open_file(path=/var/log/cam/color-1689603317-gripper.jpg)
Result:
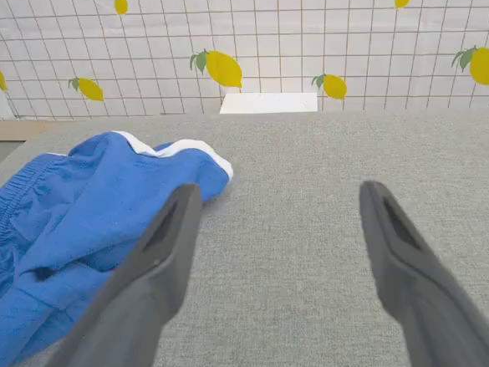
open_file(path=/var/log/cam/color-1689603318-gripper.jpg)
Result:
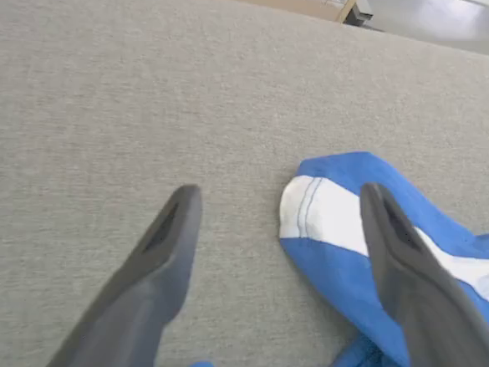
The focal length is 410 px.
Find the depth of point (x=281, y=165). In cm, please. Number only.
27.0
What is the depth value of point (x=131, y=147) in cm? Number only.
24.4
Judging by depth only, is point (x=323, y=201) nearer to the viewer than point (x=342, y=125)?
Yes.
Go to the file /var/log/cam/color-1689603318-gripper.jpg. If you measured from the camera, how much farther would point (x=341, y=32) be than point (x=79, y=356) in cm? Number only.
31.9
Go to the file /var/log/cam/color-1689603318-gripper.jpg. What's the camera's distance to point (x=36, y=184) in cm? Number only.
21.7
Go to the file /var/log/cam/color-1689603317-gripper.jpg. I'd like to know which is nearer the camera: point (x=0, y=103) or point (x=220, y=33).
point (x=220, y=33)
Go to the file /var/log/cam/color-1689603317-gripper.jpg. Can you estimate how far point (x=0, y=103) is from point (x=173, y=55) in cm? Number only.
49.4
